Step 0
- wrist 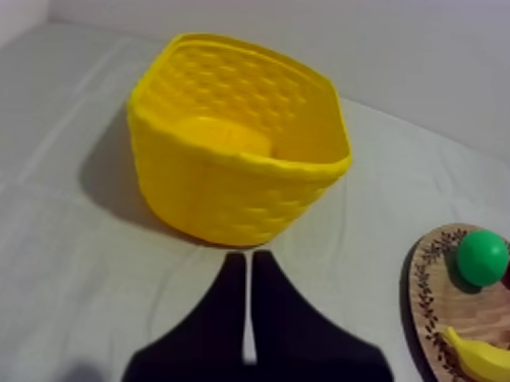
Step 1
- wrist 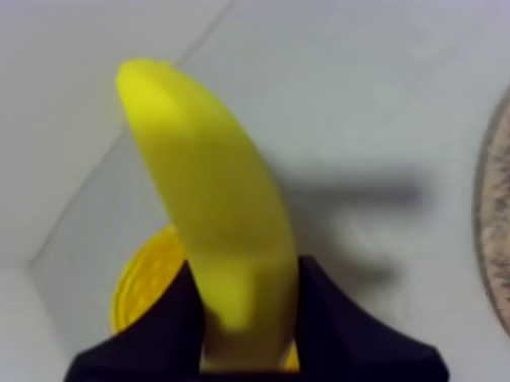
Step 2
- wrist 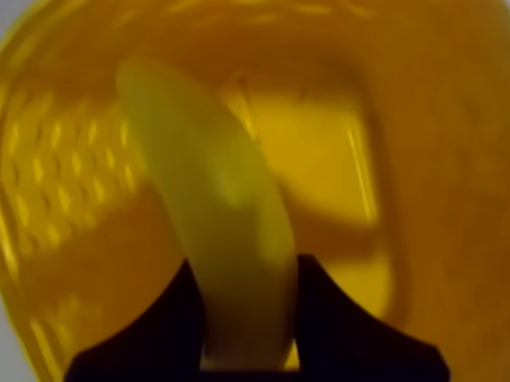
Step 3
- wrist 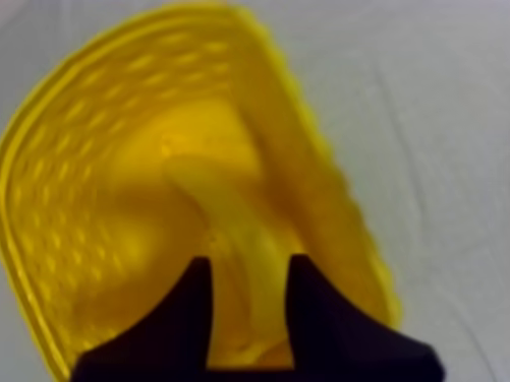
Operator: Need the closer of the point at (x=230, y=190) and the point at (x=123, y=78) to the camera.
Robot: The point at (x=123, y=78)
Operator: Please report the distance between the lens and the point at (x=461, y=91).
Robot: 25.5 centimetres
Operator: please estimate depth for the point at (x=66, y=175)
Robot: 24.4 centimetres
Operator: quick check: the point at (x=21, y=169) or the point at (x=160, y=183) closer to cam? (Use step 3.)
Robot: The point at (x=21, y=169)
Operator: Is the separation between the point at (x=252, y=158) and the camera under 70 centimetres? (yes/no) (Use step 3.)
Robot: Yes
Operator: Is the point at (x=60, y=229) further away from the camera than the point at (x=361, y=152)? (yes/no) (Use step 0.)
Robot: No
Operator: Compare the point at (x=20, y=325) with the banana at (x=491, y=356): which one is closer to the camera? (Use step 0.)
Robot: The point at (x=20, y=325)
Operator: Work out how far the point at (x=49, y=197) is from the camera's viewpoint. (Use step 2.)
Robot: 16.0 centimetres
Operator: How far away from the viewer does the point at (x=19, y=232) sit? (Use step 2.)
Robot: 14.9 centimetres
